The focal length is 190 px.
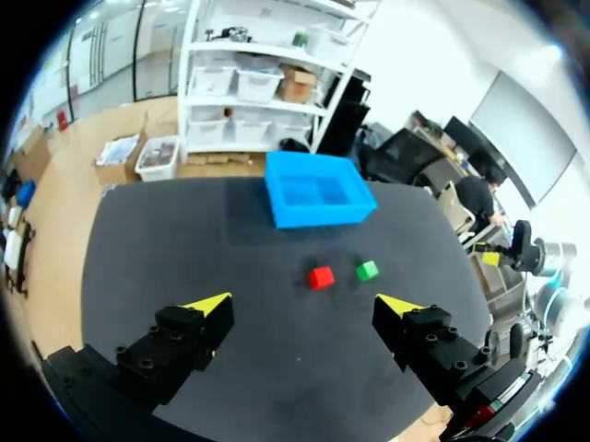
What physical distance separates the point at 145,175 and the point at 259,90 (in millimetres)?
952

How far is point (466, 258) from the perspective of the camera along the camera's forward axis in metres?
0.588

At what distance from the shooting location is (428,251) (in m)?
0.512

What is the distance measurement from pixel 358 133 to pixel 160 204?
186.1cm

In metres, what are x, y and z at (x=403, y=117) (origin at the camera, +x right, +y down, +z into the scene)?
(1.263, -1.368, 1.950)

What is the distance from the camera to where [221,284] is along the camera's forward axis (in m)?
0.283

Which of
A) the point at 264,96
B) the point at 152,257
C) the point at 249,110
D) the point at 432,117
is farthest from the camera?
the point at 432,117

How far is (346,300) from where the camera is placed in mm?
341

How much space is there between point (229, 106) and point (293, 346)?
1401 mm

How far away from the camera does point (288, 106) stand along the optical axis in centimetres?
119.7

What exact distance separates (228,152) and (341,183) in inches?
50.06

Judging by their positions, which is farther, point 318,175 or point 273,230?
point 318,175

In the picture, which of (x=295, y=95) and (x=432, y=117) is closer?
(x=295, y=95)

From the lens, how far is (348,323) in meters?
0.315

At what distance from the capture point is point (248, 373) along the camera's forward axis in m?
0.217

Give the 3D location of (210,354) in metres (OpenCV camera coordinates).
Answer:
(-0.044, 0.061, 0.069)

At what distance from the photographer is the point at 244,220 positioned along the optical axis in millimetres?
370
